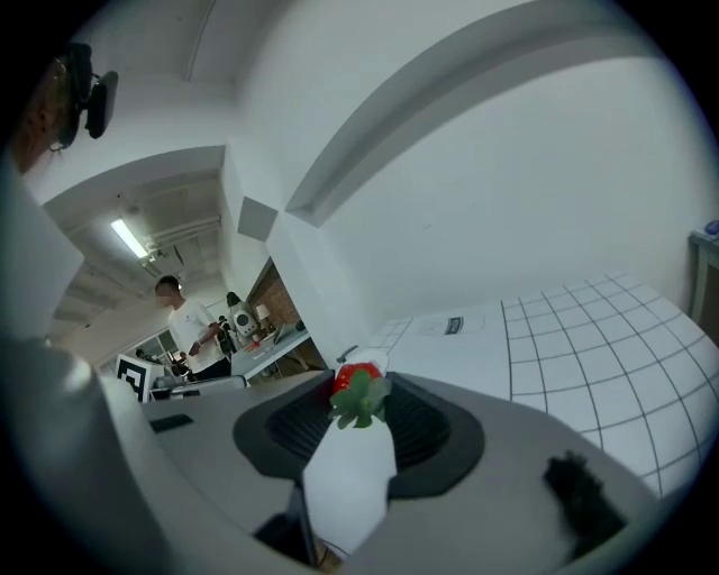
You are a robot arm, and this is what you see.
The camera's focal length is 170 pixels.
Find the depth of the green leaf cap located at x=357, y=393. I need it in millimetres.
roughly 96 millimetres
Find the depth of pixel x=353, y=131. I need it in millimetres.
roughly 481 millimetres
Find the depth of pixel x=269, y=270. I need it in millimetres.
roughly 1741 millimetres
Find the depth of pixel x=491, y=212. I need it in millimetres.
roughly 414 millimetres
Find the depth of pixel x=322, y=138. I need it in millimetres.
roughly 497 millimetres
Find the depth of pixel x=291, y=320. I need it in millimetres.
roughly 1895 millimetres
